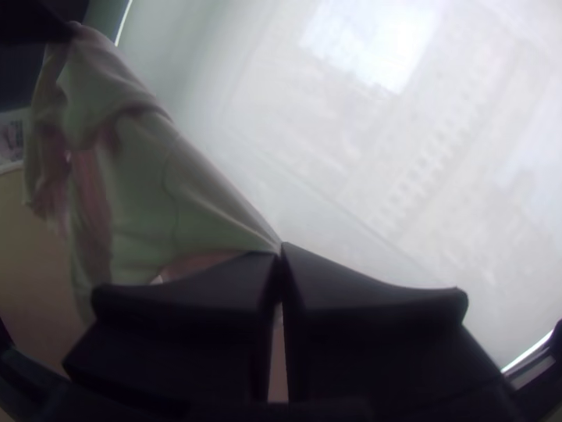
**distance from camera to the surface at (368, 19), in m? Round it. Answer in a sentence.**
The surface at (368, 19) sits 0.46 m from the camera.

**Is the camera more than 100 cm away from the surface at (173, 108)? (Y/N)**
N.

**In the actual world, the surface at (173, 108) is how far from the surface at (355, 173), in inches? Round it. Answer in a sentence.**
A straight line from the surface at (173, 108) to the surface at (355, 173) would be 23 in long.

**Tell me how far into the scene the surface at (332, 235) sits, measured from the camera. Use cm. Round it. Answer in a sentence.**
Seen from the camera, the surface at (332, 235) lies at a depth of 69 cm.

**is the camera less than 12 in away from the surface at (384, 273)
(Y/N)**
N.

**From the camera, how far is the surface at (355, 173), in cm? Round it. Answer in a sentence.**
From where the picture was taken, the surface at (355, 173) is about 61 cm away.

